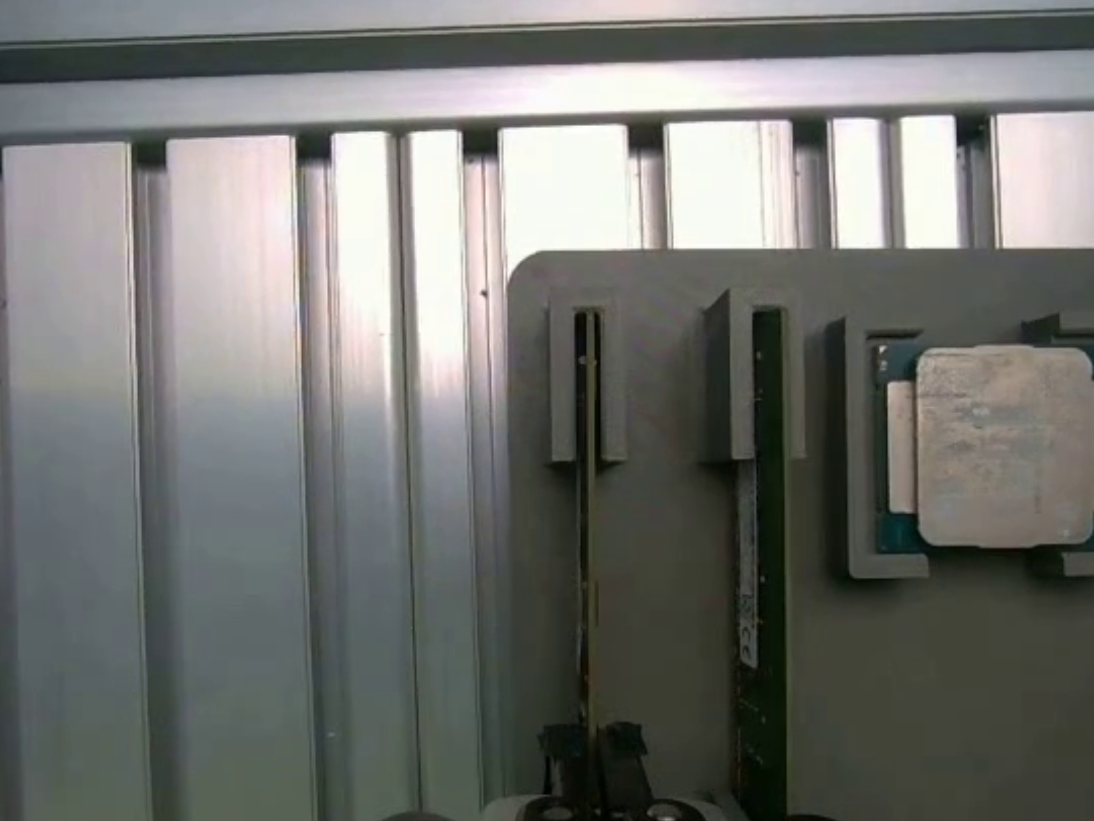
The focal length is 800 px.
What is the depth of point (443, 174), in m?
0.191
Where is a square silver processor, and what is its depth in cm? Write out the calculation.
Position in the image: (1014, 419)
Endpoints: (1012, 346), (1012, 546)
Size in pixels = 546 - 346 = 200 px
Actual size ≈ 4.3 cm
Distance from the camera = focal length · actual size / size in pixels = 800 · 4.3 / 200 = 17.2 cm
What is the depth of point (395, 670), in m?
0.188
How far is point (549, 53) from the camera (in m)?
0.192
